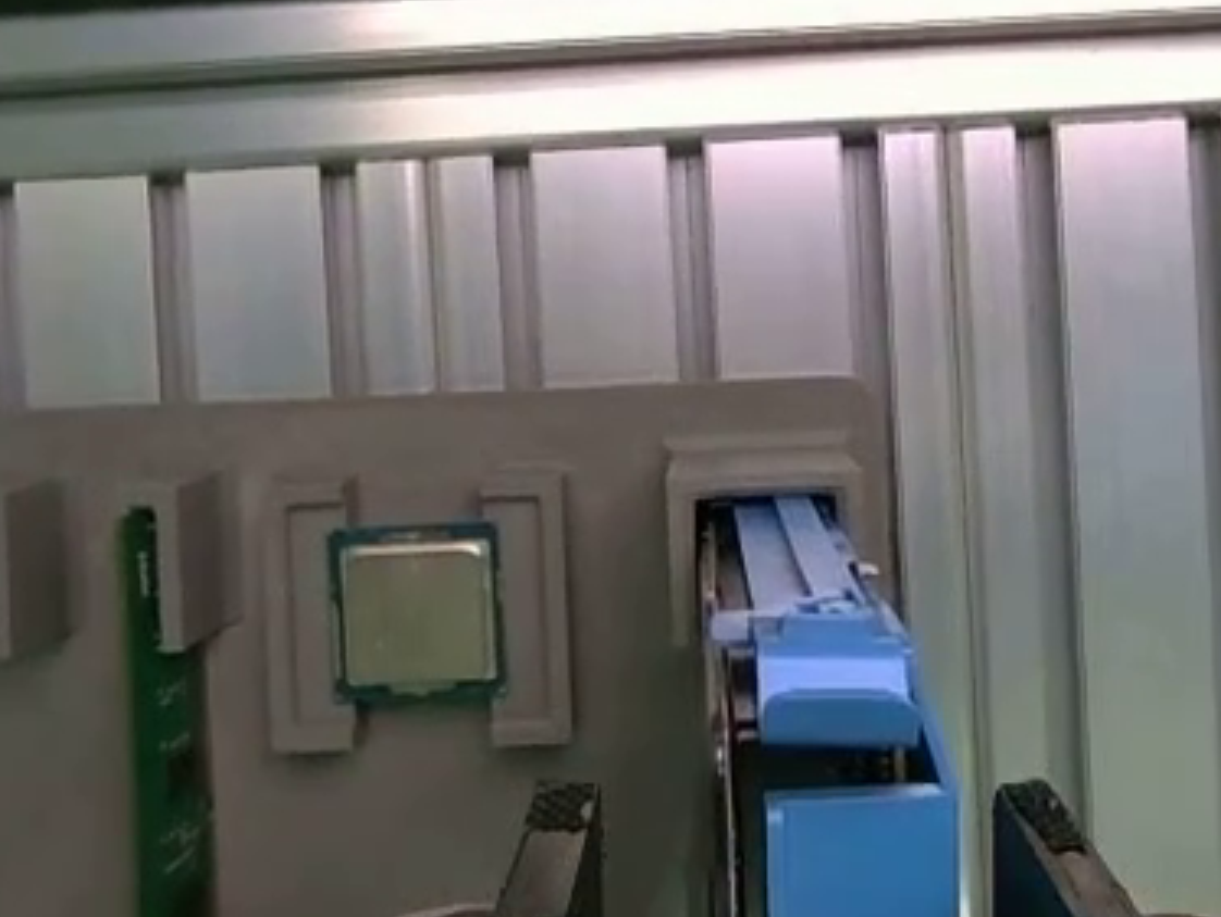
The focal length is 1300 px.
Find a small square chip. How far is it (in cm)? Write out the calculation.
Position in the image: (416, 608)
Opposite edges: (412, 526), (421, 699)
Apparent span = √((421 - 412)² + (699 - 526)²) = 173 px
Real span ≈ 3.7 cm
Depth = focal length × real span / apparent span = 1300 × 3.7 / 173 = 27.8 cm
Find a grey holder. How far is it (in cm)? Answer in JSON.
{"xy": [66, 461], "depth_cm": 28.5}
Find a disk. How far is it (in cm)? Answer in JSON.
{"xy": [830, 690], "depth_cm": 13.5}
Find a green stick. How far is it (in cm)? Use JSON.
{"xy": [164, 732], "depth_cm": 26.9}
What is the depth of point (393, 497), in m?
0.283
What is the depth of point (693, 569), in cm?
25.0
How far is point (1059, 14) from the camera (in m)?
0.292
